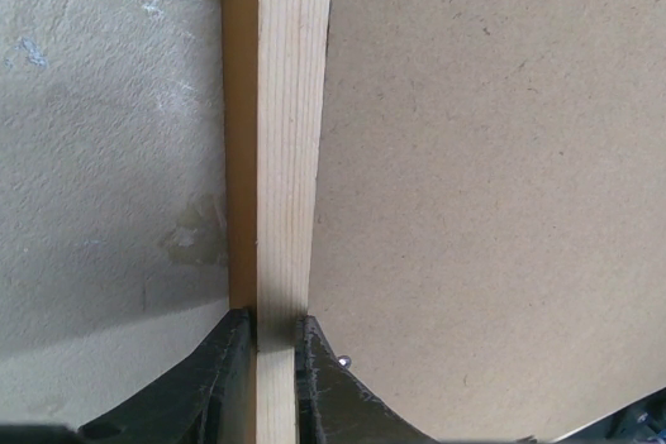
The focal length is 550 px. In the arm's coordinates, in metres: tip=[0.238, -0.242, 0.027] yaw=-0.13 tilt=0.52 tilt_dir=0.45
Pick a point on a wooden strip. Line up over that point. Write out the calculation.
Wooden strip: at (291, 143)
Where the gripper would land: (252, 292)
Gap right in the picture ~ 0.004 m
Gap up in the picture ~ 0.052 m
Picture right, in the arm's axes = (cos(yaw), sin(yaw)) = (cos(-0.13), sin(-0.13)) = (0.992, -0.130)
Picture up, in the arm's axes = (-sin(yaw), cos(yaw)) = (0.130, 0.992)
Move = gap right * picture right + gap up * picture up = 0.004 * (0.992, -0.130) + 0.052 * (0.130, 0.992) = (0.011, 0.051) m
New position = tip + move = (0.238, -0.242) + (0.011, 0.051) = (0.249, -0.191) m
Length of the move = sqrt(0.011**2 + 0.051**2) = 0.052 m
Lined up before the move (within 0.02 m)? 0.052 >= 0.02, so no
